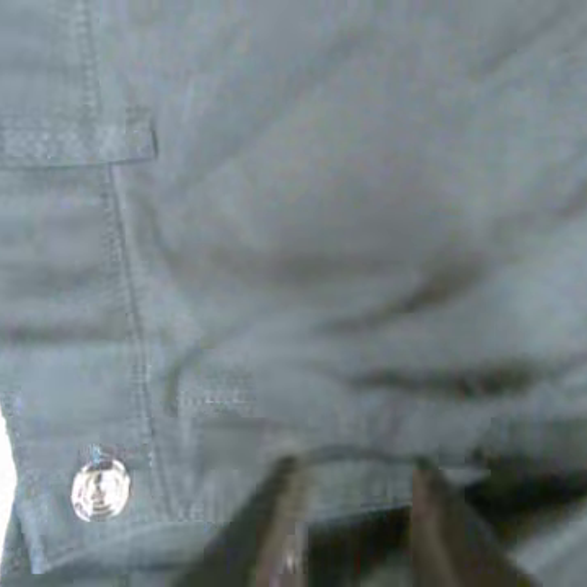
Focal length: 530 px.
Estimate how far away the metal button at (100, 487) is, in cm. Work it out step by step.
Actual size ≈ 2.1 cm
Edge pixels: (100, 459), (100, 520)
Size in pixels = 520 − 459 = 61 px
Distance from the camera = focal length × actual size ÷ size in pixels = 530 × 2.1 ÷ 61 = 18.2 cm
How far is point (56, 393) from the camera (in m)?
0.162
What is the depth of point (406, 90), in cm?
19.8
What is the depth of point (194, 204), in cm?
17.2
